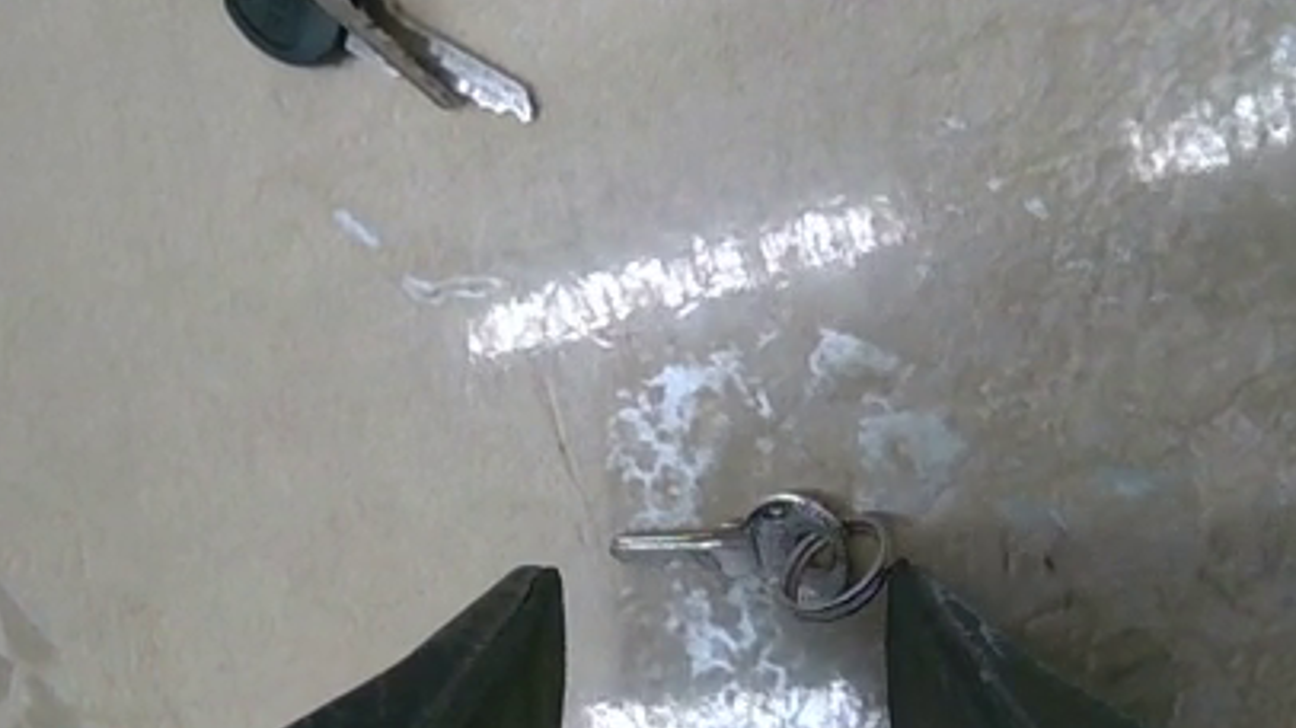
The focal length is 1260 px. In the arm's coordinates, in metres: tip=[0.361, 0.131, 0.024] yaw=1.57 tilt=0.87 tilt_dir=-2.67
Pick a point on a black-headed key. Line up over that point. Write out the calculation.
Black-headed key: at (311, 7)
Where the gripper would land: (770, 573)
Gap right in the picture ~ -0.066 m
Gap up in the picture ~ 0.075 m
Picture right, in the arm's axes = (cos(yaw), sin(yaw)) = (cos(1.57), sin(1.57)) = (0.001, 1.000)
Picture up, in the arm's axes = (-sin(yaw), cos(yaw)) = (-1.000, 0.001)
Move = gap right * picture right + gap up * picture up = -0.066 * (0.001, 1.000) + 0.075 * (-1.000, 0.001) = (-0.075, -0.066) m
New position = tip + move = (0.361, 0.131) + (-0.075, -0.066) = (0.286, 0.065) m
Length of the move = sqrt((-0.075)**2 + (-0.066)**2) = 0.100 m
Already lined up (within 0.02 m)? 0.100 >= 0.02, so no
